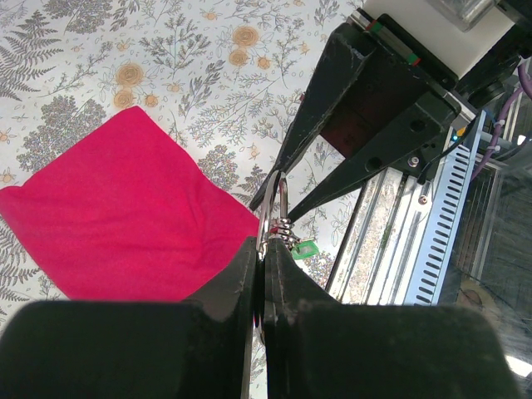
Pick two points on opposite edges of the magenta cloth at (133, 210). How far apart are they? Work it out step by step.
True size ≈ 21.8 cm
Endpoints: (52, 280), (192, 160)
Size in the image = √((192 − 52)² + (280 − 160)²) = 184 px
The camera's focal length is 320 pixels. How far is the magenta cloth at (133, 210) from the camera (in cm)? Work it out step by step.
Distance from the camera = focal length × true size / size in the image = 320 × 21.8 / 184 = 37.9 cm
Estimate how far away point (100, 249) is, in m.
0.382
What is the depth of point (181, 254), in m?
0.380
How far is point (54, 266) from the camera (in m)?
0.379
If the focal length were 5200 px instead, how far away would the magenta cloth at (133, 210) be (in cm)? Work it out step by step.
Distance from the camera = focal length × true size / size in the image = 5200 × 21.8 / 184 = 616.1 cm
